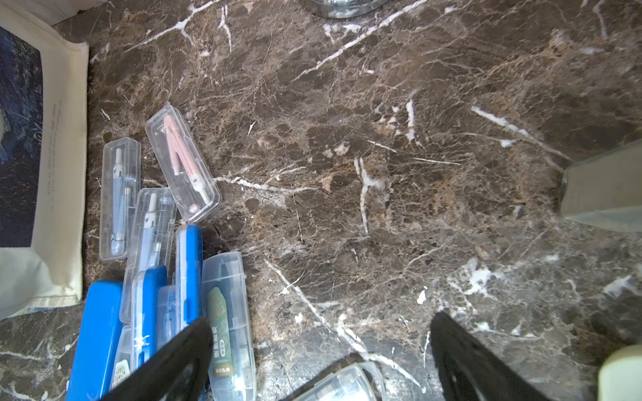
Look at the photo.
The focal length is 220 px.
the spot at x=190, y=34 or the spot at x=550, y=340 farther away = spot at x=190, y=34
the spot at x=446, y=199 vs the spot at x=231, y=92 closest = spot at x=446, y=199
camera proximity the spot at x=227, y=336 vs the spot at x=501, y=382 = spot at x=501, y=382
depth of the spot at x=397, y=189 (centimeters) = 21.1
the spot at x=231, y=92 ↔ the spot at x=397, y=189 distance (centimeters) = 22.1
